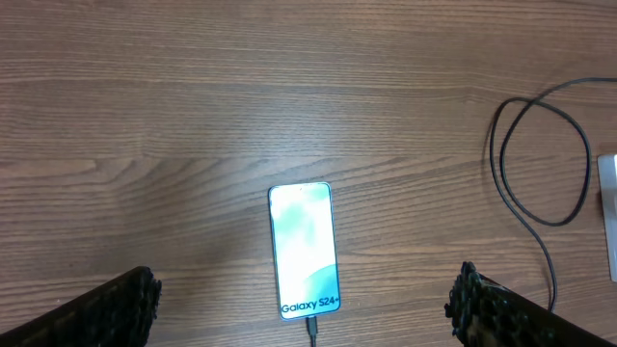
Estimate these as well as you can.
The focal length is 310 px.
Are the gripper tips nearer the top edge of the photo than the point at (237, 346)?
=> Yes.
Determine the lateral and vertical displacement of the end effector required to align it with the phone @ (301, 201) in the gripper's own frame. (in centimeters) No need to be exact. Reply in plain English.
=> The sideways and vertical offset from the gripper's axis to the phone @ (301, 201) is 1 cm to the left and 12 cm down.
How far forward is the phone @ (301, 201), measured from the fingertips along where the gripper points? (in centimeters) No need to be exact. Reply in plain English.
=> In the pointing direction, the distance still to close between the jaws and the phone @ (301, 201) is 25 cm.
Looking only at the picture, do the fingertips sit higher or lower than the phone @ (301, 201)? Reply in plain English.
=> In the picture, the fingertips appear lower than the phone @ (301, 201).
